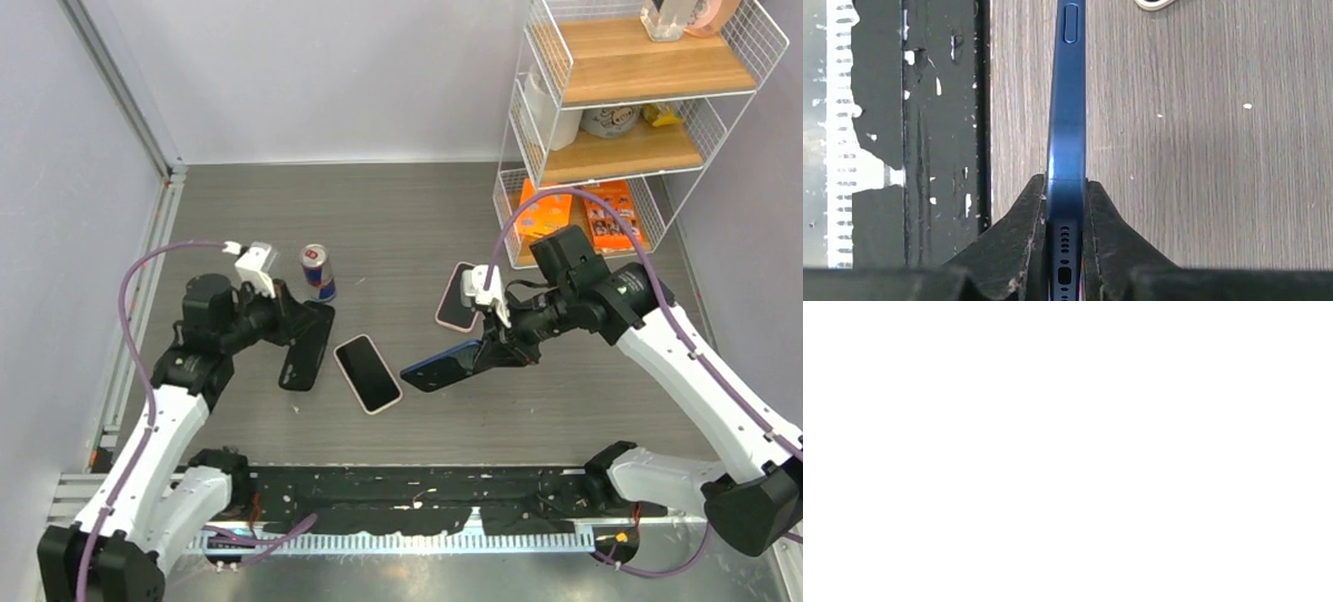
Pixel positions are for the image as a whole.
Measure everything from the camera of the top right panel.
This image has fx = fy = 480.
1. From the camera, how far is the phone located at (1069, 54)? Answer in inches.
Around 4.5 inches
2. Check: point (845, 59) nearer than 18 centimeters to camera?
No
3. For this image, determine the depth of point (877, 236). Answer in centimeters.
Around 38.4 centimeters
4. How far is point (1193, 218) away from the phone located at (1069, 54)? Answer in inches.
Around 10.2 inches
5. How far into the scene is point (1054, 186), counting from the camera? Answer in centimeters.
Around 9.9 centimeters
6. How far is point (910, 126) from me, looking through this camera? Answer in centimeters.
Around 38.3 centimeters
